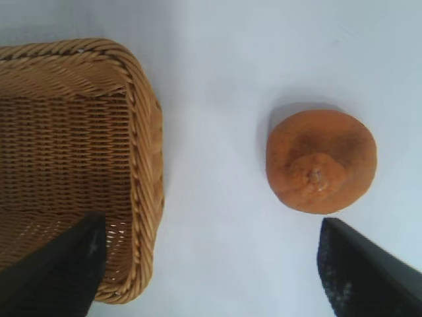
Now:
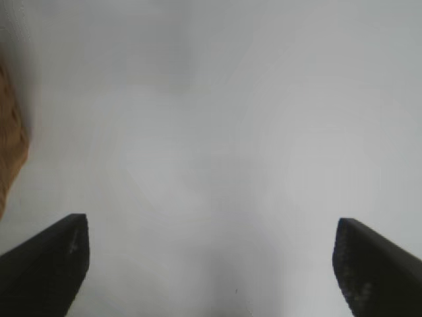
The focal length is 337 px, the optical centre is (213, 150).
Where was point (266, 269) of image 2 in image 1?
out of view
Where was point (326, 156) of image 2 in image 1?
out of view
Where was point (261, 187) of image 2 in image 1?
out of view
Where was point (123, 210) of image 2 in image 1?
[235, 298]
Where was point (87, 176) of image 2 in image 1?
[207, 257]
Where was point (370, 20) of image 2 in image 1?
out of view
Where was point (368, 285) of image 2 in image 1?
on the gripper
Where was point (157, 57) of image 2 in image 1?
hidden
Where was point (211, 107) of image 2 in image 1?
[345, 216]
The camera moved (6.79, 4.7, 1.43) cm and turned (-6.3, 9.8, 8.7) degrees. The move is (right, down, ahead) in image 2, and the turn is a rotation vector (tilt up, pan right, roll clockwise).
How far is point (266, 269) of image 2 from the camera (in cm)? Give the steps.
Match in image 1: out of view, so can't triangulate
Depth by eye ≈ 33.2 cm
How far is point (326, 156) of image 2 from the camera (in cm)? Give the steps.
Match in image 1: out of view, so can't triangulate
Depth by eye ≈ 30.4 cm
